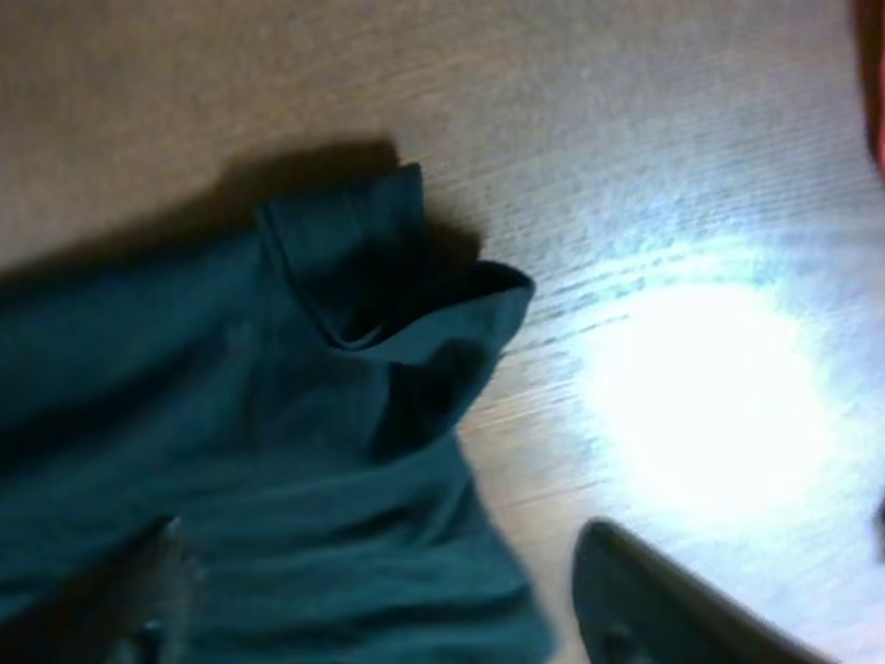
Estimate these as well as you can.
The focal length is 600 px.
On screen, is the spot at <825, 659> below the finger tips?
yes
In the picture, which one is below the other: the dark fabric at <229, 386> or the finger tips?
the finger tips
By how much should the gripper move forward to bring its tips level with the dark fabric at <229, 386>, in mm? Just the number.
113
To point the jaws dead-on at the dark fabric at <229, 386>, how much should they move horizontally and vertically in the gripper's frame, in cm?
left 5.5; down 3.5
